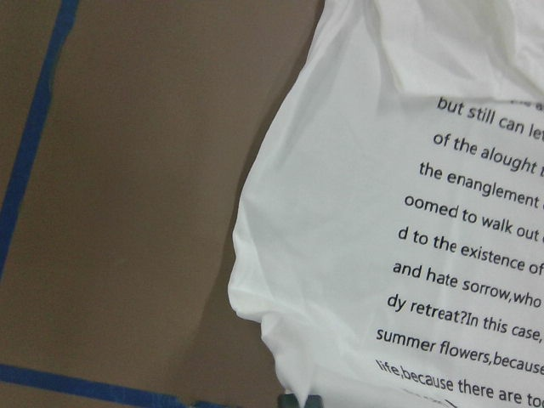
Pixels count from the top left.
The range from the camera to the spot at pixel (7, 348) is 22.4 cm.
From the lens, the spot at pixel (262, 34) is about 25.3 cm away.
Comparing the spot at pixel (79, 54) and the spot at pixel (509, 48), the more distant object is the spot at pixel (509, 48).
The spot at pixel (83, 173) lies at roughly 23.2 cm from the camera.
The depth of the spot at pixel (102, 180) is 23.3 cm.
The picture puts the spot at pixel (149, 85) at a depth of 24.1 cm.
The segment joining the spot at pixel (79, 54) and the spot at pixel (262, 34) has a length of 11.1 cm.
